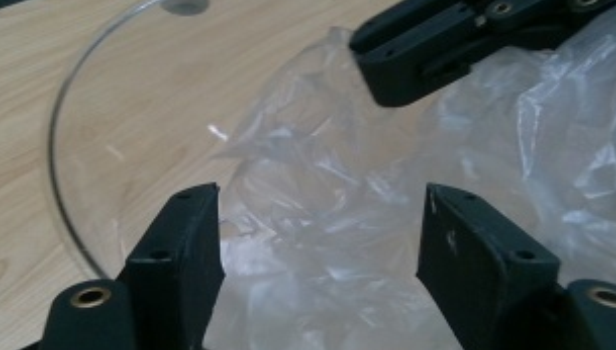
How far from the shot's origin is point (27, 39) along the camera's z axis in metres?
0.364

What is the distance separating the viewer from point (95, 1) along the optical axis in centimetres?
41.3

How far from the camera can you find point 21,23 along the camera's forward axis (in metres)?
0.376

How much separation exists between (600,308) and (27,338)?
10.04 inches

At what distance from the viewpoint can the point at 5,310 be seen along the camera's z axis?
226 millimetres

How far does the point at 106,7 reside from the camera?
0.409m

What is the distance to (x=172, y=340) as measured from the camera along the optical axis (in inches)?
2.73

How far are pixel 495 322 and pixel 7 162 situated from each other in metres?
0.318

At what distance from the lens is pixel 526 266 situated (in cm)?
7.1

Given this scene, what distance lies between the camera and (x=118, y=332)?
0.056m

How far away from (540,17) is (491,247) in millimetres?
95

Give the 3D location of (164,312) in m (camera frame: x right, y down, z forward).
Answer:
(-0.024, 0.022, 0.069)

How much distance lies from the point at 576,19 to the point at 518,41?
15mm

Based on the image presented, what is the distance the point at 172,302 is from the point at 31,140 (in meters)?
0.293

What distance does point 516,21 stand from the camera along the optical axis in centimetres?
13.8

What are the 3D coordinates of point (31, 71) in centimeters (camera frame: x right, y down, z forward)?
(-22.3, -8.3, 34.1)

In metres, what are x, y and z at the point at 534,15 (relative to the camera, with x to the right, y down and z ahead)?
(0.067, -0.047, 0.137)

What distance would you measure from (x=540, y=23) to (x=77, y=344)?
0.475ft
